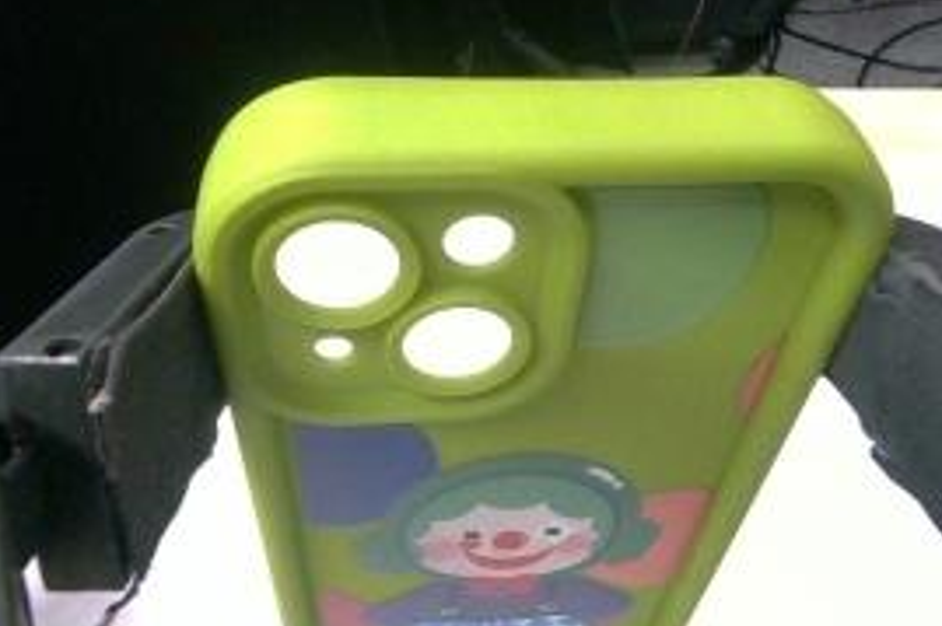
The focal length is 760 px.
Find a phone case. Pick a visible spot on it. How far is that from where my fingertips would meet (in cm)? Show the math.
Where the fingertips would meet: at (514, 252), depth ≈ 11.2 cm
Phone case: at (534, 271), depth ≈ 8.0 cm
Forward = object depth - fingertip depth = 8.0 - 11.2 = -3.2 cm
Right of the fingertips ≈ -0.1 cm
Down from the fingertips ≈ 0.0 cm
Distance = √(forward² + right² + down²) = √((-3.2)² + (-0.1)² + 0.0²) = 3.2 cm
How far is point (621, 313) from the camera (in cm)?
8.5
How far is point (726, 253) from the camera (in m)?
0.081
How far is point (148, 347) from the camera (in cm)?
7.1
